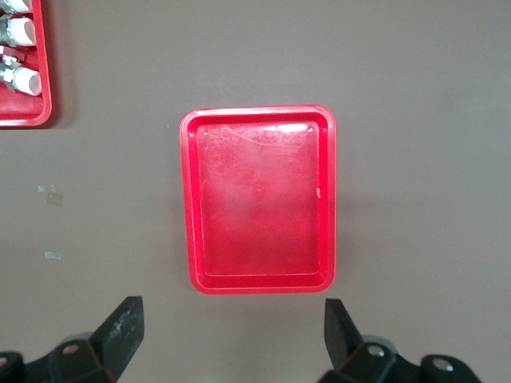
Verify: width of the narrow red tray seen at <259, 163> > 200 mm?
yes
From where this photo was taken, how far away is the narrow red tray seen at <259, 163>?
56.1 cm
